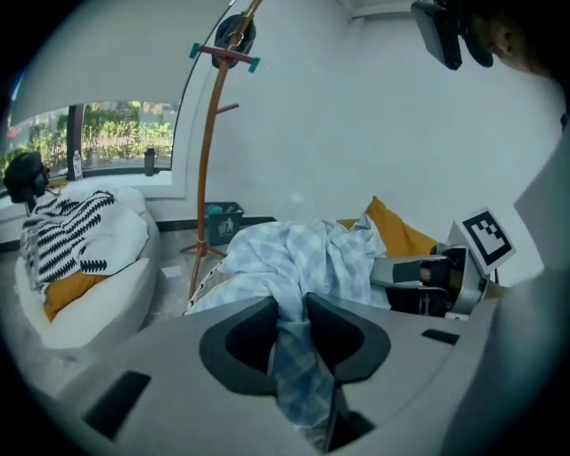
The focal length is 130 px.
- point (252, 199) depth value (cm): 111
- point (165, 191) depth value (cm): 71
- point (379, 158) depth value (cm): 72
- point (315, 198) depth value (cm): 107
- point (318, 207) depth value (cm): 107
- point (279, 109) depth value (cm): 80
